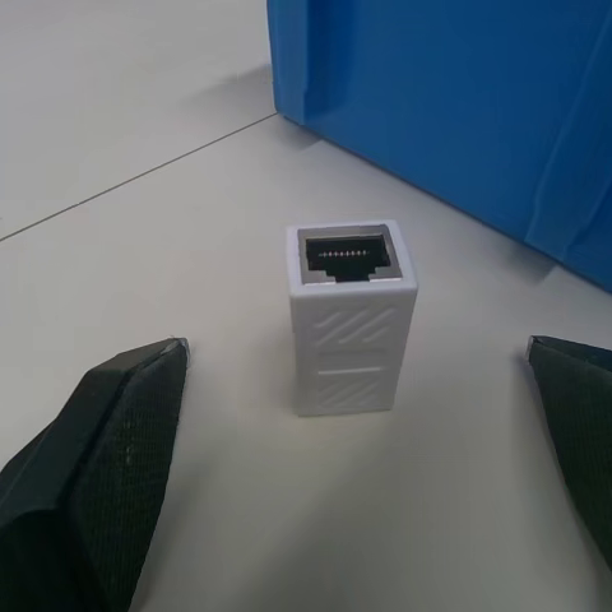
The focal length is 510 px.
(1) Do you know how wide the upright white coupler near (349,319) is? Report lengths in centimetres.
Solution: approx. 1.9 centimetres
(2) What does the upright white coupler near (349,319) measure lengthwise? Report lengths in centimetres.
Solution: approx. 3.7 centimetres
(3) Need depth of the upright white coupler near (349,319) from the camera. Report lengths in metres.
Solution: approx. 0.082 metres
